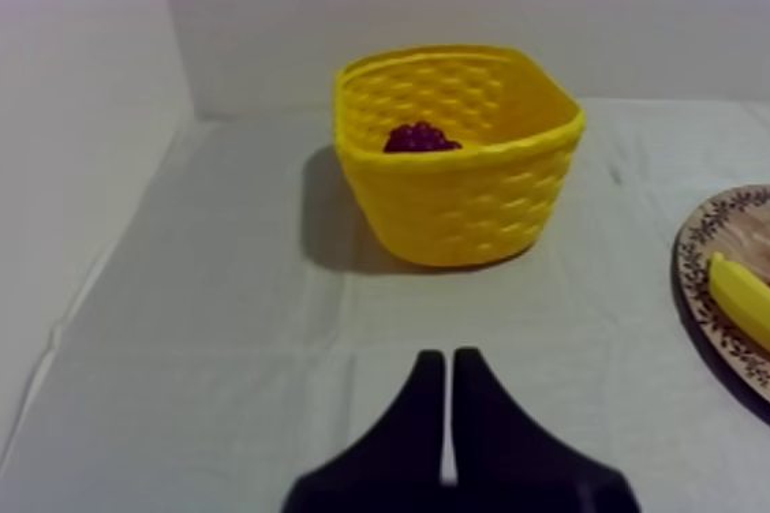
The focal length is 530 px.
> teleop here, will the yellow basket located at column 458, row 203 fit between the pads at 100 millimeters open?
no
